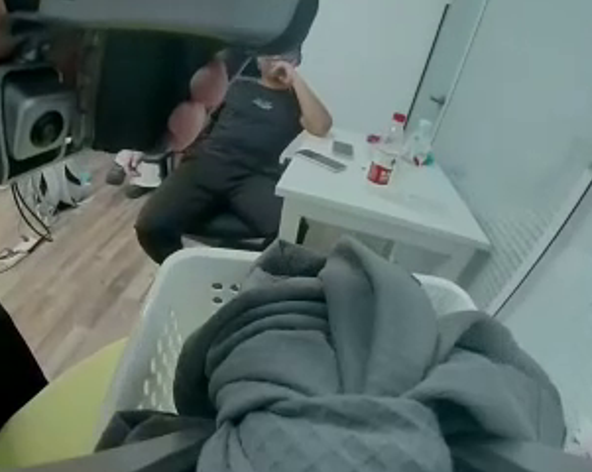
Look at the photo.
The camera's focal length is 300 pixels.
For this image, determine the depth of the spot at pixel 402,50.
1.994 m or so.

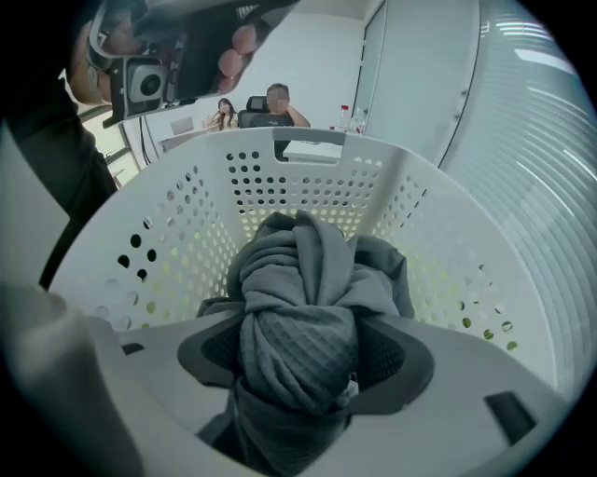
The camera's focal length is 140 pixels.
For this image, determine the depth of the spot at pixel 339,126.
0.538 m or so.

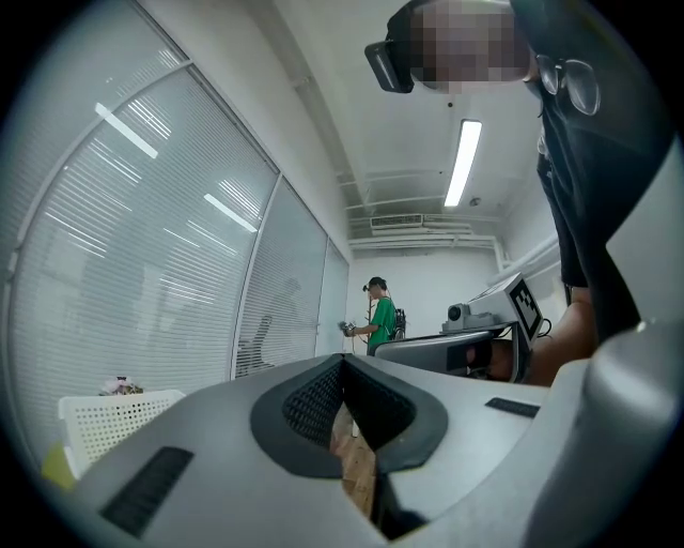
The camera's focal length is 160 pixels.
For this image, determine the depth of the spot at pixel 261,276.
1.043 m or so.

